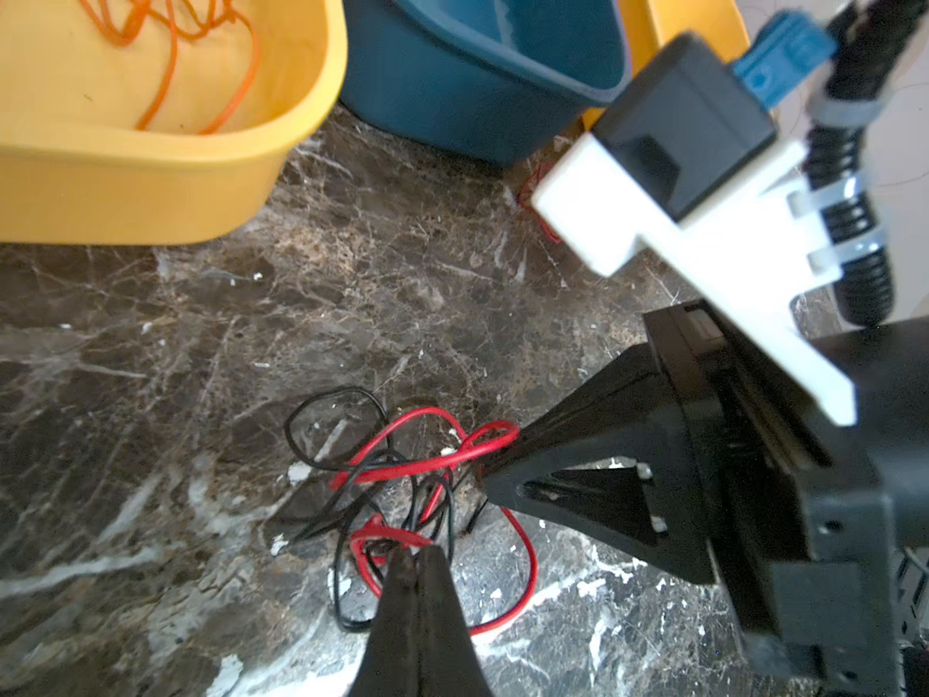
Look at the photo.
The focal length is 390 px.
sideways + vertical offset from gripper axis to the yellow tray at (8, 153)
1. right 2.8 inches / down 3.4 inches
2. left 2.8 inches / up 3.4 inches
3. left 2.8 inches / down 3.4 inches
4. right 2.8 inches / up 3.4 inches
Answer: 2
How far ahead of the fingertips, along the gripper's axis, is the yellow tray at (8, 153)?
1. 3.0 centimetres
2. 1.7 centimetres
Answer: 2
